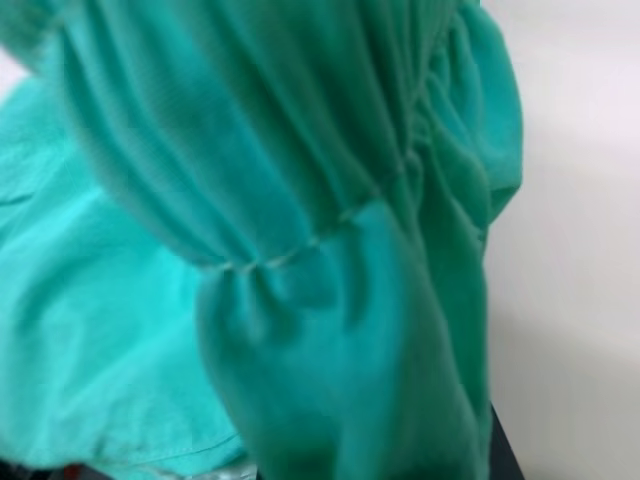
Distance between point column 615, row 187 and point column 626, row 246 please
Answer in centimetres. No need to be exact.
~3 cm
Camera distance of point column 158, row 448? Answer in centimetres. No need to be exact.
~8 cm
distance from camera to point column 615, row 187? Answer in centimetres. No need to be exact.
~18 cm
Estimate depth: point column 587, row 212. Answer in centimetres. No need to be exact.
~18 cm
